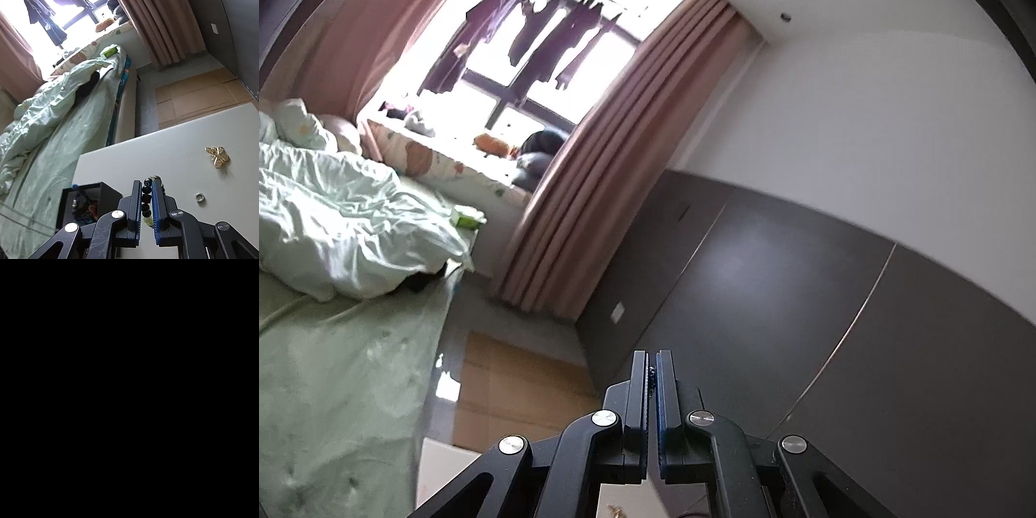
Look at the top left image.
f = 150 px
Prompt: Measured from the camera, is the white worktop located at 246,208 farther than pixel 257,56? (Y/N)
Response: N.

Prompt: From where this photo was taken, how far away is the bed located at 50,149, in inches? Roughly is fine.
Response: Roughly 22 in.

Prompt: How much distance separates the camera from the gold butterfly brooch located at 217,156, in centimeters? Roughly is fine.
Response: Somewhere near 19 cm.

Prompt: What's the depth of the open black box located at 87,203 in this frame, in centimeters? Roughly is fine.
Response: The depth is 24 cm.

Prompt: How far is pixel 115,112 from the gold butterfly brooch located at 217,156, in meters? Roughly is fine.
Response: About 0.64 m.

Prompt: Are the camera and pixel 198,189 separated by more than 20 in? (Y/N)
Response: N.

